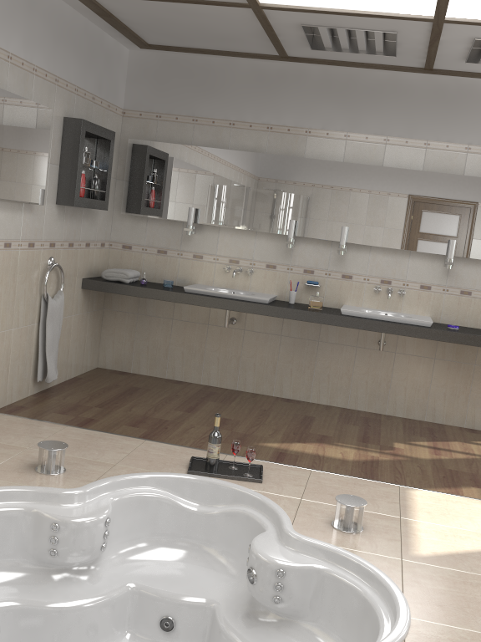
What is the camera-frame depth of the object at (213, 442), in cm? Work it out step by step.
Edges: (218, 413), (211, 471)
Actual span across the view ≈ 31.4 cm
Span in the image = sqrt((218 - 211)^2 + (471 - 413)^2) = 58 px
Focal length ≈ 740 px
Depth = focal length * actual span / span in the image = 740 * 31.4 / 58 = 400.6 cm
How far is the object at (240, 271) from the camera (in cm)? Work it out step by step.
Edges: (224, 269), (253, 272)
Actual span across the view ≈ 23.4 cm
Span in the image = sqrt((253 - 224)^2 + (272 - 269)^2) = 29 px
Depth = focal length * actual span / span in the image = 740 * 23.4 / 29 = 597.1 cm
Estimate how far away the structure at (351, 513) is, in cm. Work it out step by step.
Edges: (352, 494), (345, 532)
Actual span across the view ≈ 17.9 cm
Span in the image = sqrt((352 - 345)^2 + (532 - 494)^2) = 39 px
Depth = focal length * actual span / span in the image = 740 * 17.9 / 39 = 339.6 cm
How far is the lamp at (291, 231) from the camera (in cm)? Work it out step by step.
Edges: (292, 218), (290, 248)
Actual span across the view ≈ 23.0 cm
Span in the image = sqrt((292 - 290)^2 + (248 - 218)^2) = 30 px
Depth = focal length * actual span / span in the image = 740 * 23.0 / 30 = 567.3 cm
